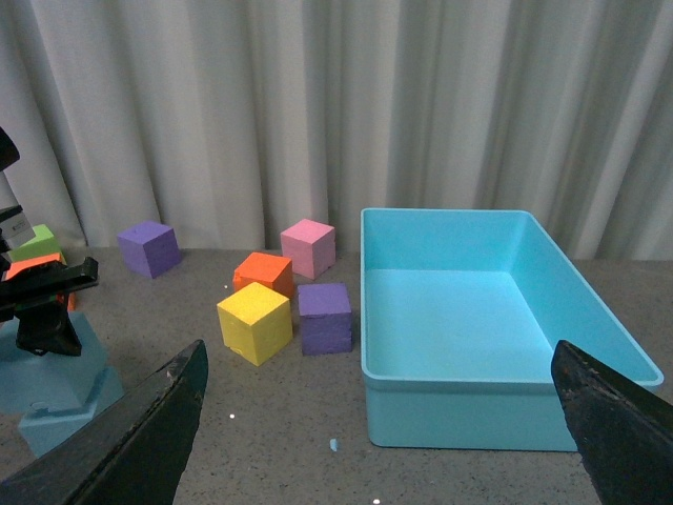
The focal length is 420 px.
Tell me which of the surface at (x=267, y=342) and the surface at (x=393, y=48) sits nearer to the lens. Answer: surface at (x=267, y=342)
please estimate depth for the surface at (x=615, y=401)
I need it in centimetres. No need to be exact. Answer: 8
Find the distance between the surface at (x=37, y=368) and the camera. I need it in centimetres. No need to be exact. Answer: 31
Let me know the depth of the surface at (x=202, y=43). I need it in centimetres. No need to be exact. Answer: 55
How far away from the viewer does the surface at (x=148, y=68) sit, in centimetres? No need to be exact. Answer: 59
